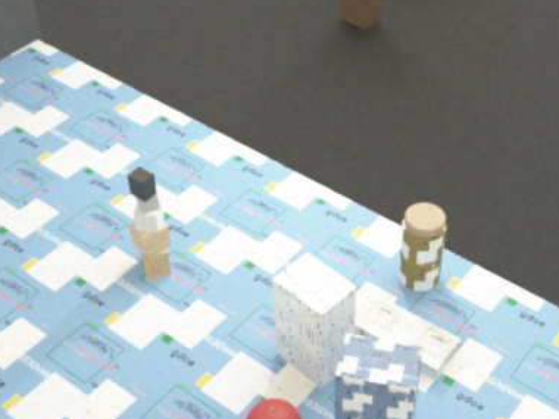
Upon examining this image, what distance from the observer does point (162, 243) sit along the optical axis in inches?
55.16

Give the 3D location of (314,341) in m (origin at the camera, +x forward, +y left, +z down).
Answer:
(1.220, -0.046, 0.175)

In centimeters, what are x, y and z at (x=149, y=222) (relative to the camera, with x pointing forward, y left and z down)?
(136.8, 18.9, 1.9)

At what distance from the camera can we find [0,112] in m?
1.752

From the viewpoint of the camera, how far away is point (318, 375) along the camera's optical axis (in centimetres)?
126.2

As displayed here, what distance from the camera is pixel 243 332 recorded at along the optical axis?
1.353 metres

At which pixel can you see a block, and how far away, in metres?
[141, 184], 1.313 metres

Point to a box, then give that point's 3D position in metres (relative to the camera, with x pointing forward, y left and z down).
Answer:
(406, 330), at (1.312, -0.182, 0.173)

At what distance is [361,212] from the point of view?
1.528 meters

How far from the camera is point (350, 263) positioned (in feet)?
4.740

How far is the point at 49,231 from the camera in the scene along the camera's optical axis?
1520 millimetres

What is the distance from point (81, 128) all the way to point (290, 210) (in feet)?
1.446

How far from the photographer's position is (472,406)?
1244 mm
